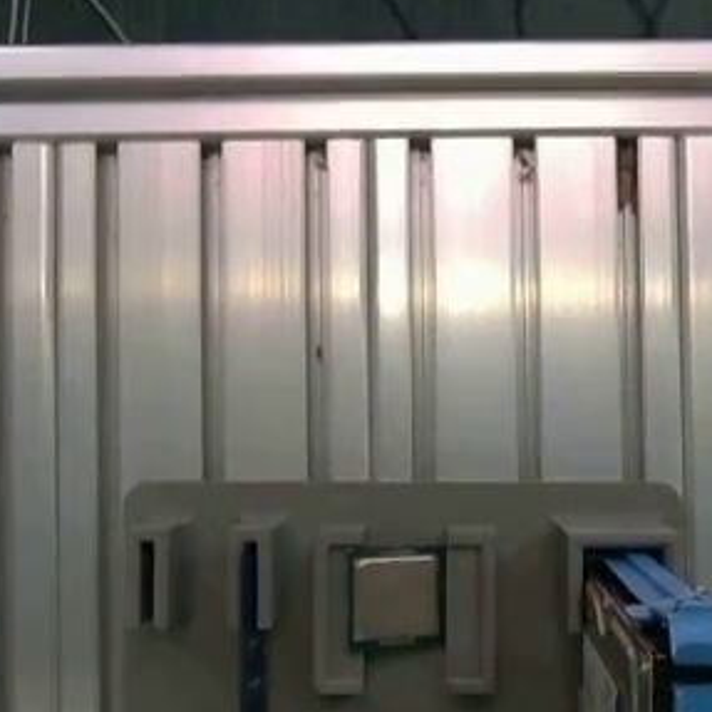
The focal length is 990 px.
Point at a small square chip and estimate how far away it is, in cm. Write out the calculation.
Pixel: (393, 596)
Edge pixels: (395, 554), (395, 646)
Size in pixels = 646 - 554 = 92 px
Physical size: about 3.3 cm
Depth = focal length * physical size / size in pixels = 990 * 3.3 / 92 = 35.5 cm
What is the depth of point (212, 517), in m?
0.364
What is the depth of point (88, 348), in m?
0.374
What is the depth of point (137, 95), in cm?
38.1
